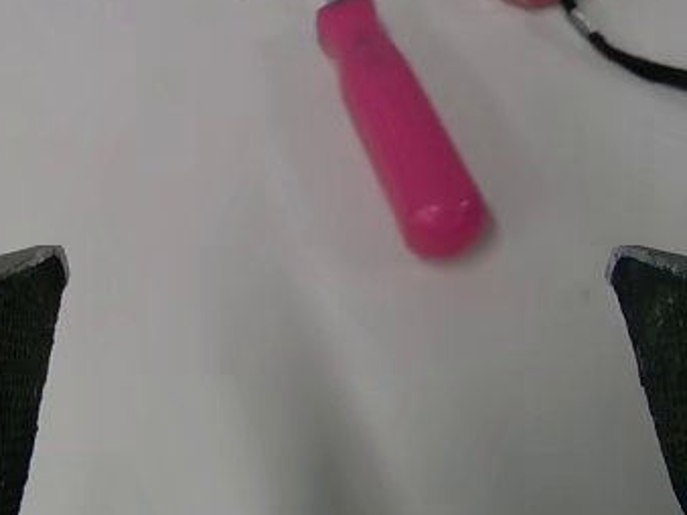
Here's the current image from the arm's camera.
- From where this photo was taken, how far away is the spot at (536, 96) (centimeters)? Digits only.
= 22.5
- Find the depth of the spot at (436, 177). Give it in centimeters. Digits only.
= 18.9
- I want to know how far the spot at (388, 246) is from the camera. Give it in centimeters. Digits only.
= 20.2
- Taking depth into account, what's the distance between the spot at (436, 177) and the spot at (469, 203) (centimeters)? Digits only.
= 1.0
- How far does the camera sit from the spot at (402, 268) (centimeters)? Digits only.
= 19.8
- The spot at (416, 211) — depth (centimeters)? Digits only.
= 18.9
